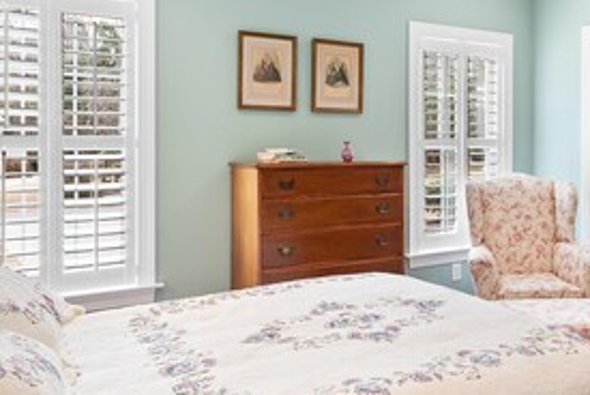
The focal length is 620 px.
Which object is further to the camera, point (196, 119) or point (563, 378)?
point (196, 119)

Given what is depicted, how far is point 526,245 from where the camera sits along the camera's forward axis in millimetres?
3931

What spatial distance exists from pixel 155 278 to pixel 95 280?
29cm

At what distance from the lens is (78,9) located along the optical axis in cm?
352

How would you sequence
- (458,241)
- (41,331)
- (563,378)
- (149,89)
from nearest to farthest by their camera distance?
(563,378), (41,331), (149,89), (458,241)

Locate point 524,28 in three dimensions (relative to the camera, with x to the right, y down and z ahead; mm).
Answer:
(1812, -1339, 4630)

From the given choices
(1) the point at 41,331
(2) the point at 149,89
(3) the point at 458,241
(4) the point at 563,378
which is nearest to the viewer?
(4) the point at 563,378

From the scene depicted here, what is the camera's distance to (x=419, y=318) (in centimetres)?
206

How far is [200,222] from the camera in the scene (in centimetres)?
381

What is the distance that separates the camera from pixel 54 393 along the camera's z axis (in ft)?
4.63

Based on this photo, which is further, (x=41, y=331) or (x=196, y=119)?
(x=196, y=119)

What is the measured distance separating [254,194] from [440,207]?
1.57m

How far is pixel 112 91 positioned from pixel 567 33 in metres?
3.10

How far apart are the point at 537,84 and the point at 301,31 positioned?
78.3 inches

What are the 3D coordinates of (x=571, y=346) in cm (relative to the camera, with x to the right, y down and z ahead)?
(80, 44, 171)

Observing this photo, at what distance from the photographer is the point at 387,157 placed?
4273 millimetres

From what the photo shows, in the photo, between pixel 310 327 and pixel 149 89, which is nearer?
pixel 310 327

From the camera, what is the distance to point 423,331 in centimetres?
192

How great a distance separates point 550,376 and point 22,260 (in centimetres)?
274

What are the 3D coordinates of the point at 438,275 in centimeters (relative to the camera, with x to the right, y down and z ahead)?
(105, 57, 447)

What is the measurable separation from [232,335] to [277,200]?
5.03 feet

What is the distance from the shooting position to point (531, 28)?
15.3 ft

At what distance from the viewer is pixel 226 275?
3895 millimetres
